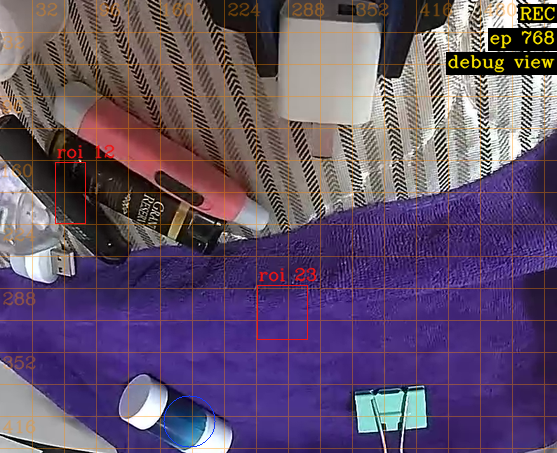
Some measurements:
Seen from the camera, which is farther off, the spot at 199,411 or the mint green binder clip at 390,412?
the spot at 199,411

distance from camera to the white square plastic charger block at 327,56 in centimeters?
9.8 cm

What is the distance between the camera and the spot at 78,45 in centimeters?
13.0 cm

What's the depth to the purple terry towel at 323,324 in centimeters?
20.1 cm

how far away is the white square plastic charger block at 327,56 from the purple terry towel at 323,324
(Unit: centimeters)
13.6 cm

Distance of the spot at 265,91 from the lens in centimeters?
13.3 cm

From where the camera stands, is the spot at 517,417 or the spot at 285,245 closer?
the spot at 285,245

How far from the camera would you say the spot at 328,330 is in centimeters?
20.4 cm

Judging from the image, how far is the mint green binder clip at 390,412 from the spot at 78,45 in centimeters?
24.1 cm

